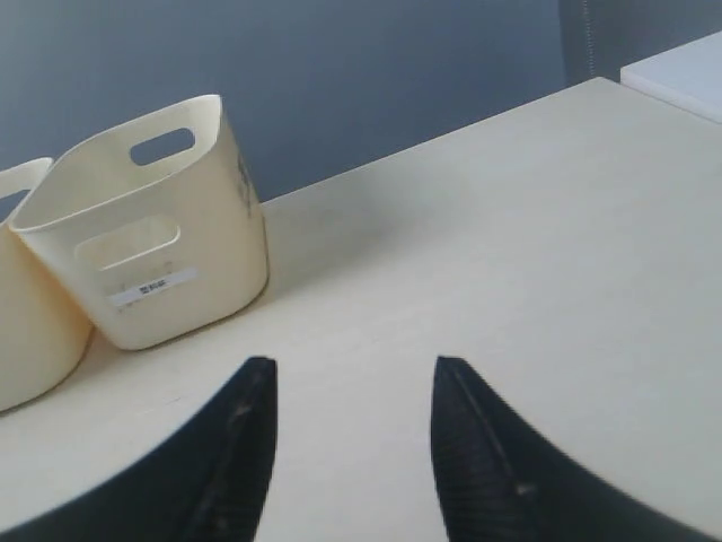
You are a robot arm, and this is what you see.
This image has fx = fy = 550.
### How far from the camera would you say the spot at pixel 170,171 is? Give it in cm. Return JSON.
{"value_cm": 65.2}

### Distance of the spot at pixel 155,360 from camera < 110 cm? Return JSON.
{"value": true}

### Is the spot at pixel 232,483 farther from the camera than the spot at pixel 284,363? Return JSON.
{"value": false}

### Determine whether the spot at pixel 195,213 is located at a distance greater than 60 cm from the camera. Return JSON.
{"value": false}

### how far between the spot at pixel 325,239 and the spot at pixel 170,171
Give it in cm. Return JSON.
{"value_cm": 22.3}

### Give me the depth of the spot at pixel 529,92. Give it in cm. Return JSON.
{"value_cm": 97.1}

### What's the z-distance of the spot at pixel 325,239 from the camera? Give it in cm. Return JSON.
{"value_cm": 56.1}

